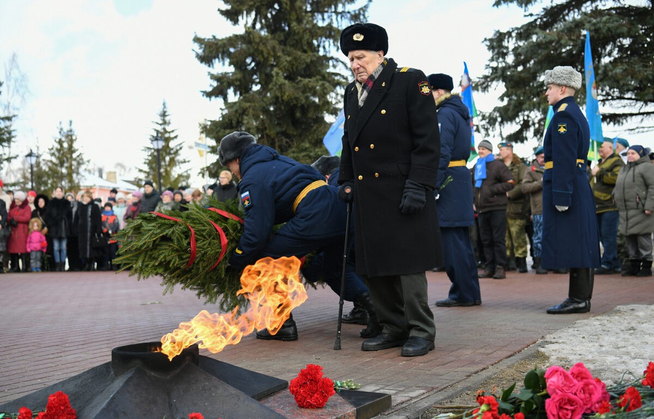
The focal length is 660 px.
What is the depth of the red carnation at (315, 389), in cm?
307.8
